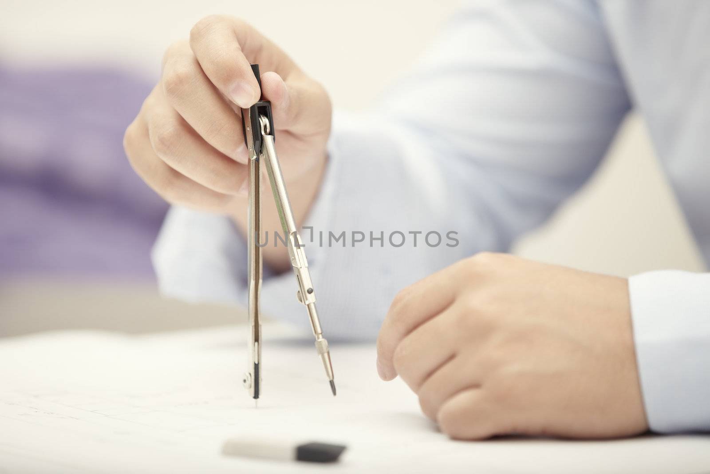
Query: What length does the drawing compass have?
Result: 140 millimetres.
Query: Please tell me the depth of the drawing compass as seen from the camera.
Result: 412 millimetres.
